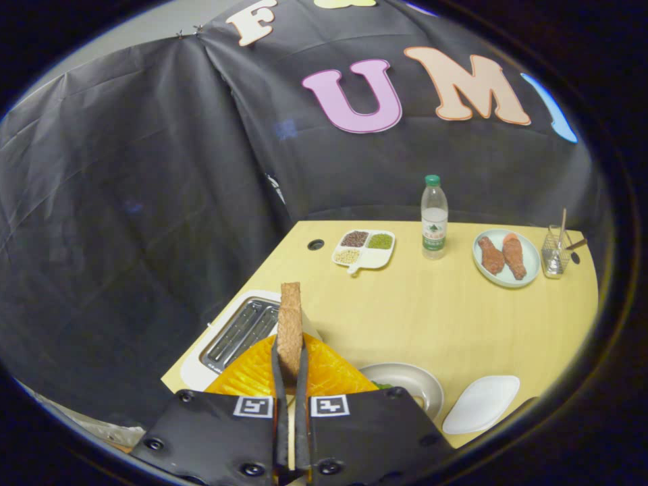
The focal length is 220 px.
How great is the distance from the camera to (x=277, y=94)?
23.05 inches

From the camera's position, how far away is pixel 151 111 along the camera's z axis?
430mm

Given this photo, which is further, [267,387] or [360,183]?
[360,183]

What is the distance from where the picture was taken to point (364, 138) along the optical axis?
0.628m

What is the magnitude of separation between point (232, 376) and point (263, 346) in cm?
3.5

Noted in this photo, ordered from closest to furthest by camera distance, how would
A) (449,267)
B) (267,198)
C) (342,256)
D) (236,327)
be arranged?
(236,327) → (449,267) → (342,256) → (267,198)

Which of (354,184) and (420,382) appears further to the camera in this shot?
(354,184)

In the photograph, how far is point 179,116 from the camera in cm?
51.8

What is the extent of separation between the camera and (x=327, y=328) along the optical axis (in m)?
0.425

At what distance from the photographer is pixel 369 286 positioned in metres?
0.504

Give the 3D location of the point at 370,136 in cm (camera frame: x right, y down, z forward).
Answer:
(15.7, -38.4, 61.7)

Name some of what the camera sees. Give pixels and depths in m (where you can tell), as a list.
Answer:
- grey round bowl (405,384)
- orange ridged plastic plate (327,374): 0.087 m
- white two-slot toaster (239,331): 0.285 m
- pale wooden table (435,317): 0.386 m

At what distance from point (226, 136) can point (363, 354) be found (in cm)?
85.9

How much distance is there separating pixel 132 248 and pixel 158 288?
0.603 ft

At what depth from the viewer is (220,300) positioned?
783 millimetres

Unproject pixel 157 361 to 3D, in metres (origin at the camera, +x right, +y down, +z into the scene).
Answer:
(-0.605, 0.512, 0.532)

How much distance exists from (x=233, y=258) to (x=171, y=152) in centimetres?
52.2

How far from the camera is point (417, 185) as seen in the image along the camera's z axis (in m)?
0.674
